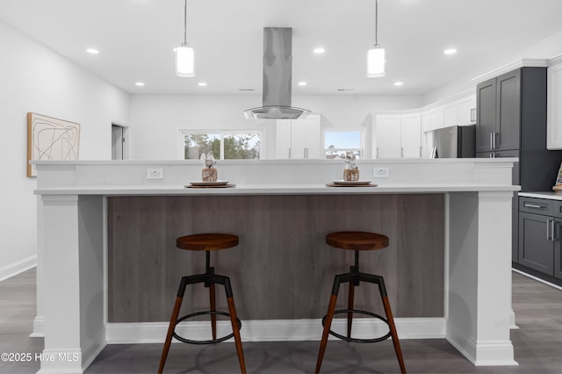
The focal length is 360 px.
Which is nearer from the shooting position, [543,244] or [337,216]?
[337,216]

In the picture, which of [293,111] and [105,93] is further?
[105,93]

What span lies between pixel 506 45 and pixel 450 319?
402 centimetres

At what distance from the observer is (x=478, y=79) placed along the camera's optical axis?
184 inches

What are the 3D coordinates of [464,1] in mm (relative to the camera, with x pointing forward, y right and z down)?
(3465, 1751, -1776)

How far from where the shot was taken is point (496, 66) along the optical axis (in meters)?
5.32

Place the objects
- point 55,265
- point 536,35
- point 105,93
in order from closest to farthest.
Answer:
point 55,265, point 536,35, point 105,93

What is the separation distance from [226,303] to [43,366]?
1018 millimetres

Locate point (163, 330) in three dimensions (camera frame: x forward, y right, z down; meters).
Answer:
(2.32, -0.75, 0.92)

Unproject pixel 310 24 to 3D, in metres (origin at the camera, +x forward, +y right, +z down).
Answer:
(3.99, 0.32, -1.80)

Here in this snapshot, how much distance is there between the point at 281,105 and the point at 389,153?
3.84 m

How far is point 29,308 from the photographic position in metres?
2.94

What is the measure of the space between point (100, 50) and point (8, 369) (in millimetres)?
4147

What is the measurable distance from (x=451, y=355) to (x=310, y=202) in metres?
1.23

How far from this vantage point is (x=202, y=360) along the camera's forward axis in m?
2.09

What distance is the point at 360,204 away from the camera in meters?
2.36

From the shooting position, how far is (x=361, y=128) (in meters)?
7.61

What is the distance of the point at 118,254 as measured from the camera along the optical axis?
7.59ft

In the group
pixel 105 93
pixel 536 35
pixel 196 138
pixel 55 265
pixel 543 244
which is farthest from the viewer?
pixel 196 138

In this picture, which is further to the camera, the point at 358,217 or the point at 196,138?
the point at 196,138

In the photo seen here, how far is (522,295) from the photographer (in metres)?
3.27

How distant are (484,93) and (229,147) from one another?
4.84 m

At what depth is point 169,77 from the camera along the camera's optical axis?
6.25 m
